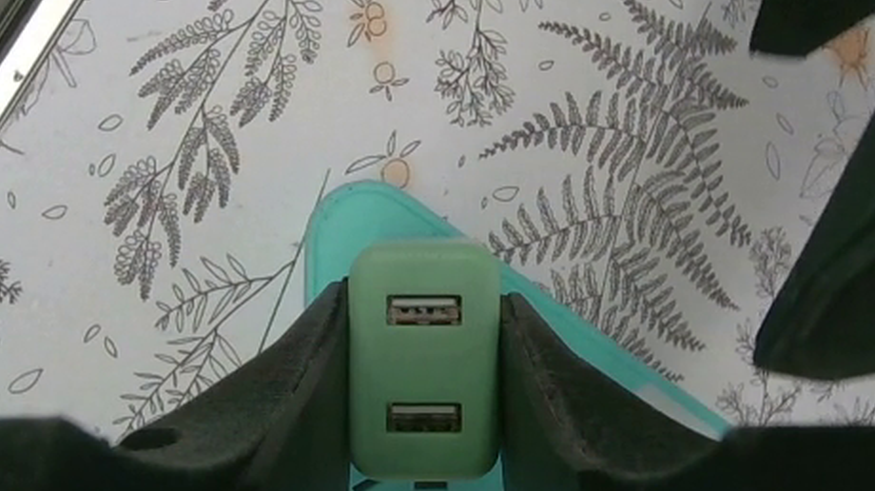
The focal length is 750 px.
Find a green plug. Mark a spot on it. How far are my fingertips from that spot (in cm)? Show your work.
Where the fingertips would meet: pixel (428, 306), depth ≈ 14.9 cm
Green plug: pixel (425, 360), depth ≈ 12.4 cm
Forward = object depth − fingertip depth = 12.4 − 14.9 = -2.5 cm
Right of the fingertips ≈ 0.0 cm
Down from the fingertips ≈ 0.6 cm
Distance = √(forward² + right² + down²) = √((-2.5)² + 0.0² + 0.6²) = 2.6 cm
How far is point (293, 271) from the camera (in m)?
0.197
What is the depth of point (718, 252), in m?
0.243
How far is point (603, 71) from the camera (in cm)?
22.9
